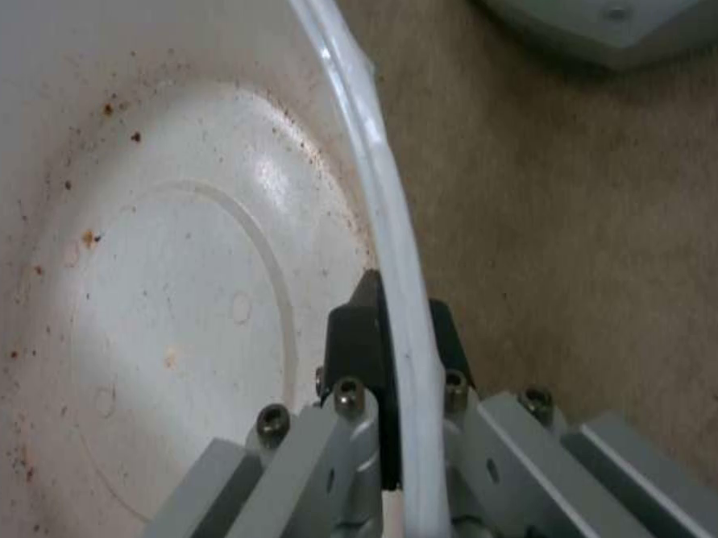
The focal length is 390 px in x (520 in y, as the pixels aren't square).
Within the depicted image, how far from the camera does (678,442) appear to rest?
0.618 metres

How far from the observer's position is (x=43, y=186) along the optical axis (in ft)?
0.639

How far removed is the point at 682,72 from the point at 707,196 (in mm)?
145

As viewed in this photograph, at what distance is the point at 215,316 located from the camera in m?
0.190

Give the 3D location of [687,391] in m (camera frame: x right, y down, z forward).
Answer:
(0.503, 0.140, 0.610)

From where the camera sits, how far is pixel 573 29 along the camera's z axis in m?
0.534

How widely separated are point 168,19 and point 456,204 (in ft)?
1.981

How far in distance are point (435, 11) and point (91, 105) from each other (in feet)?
2.164

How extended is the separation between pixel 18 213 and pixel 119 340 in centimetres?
6.9

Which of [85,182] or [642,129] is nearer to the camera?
[85,182]

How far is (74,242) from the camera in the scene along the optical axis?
20.0cm

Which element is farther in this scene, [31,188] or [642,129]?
[642,129]

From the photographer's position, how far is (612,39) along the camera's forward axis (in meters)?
0.519

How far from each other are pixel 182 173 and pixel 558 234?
0.630 metres

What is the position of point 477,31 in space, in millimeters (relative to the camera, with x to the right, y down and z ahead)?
(210, -315, 693)

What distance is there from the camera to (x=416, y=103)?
731 millimetres

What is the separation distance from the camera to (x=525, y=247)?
679 mm

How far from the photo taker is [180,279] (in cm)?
19.3

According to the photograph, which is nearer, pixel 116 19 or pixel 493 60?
pixel 116 19

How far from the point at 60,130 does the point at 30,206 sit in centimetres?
3.3

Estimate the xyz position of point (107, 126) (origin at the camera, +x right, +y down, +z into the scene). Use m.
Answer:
(-0.129, -0.055, 0.196)
